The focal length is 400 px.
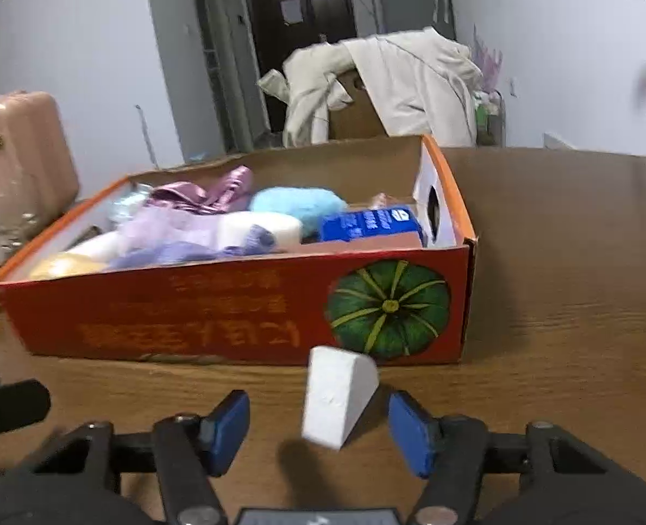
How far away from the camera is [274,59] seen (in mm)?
4358

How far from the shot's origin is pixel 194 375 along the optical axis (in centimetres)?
22.3

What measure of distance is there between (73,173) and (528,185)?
2.352 ft

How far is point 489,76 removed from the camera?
6.332 ft

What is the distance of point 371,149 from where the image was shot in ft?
1.223

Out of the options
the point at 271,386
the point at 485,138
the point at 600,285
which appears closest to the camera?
the point at 271,386

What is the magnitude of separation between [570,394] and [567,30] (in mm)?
1279

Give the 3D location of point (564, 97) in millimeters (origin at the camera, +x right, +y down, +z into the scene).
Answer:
(788, -564, 1078)

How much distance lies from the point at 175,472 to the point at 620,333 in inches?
9.91

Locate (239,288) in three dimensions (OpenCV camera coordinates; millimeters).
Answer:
(-40, 12, 190)

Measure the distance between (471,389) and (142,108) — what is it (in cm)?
300.6

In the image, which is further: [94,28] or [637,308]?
[94,28]

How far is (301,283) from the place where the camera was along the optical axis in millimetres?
185

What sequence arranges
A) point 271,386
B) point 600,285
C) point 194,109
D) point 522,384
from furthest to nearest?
point 194,109, point 600,285, point 271,386, point 522,384

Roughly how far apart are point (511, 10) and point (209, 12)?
3.085m

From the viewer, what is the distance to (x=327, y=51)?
3.373 feet

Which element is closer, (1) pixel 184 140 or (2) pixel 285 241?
(2) pixel 285 241

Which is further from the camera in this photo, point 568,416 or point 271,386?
point 271,386

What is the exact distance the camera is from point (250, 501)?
5.89 inches

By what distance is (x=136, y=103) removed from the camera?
2.550 meters

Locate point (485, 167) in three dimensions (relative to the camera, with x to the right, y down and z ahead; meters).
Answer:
(0.211, -0.128, 0.487)

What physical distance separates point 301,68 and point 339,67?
0.107 metres

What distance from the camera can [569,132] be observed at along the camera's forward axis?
109.4 cm
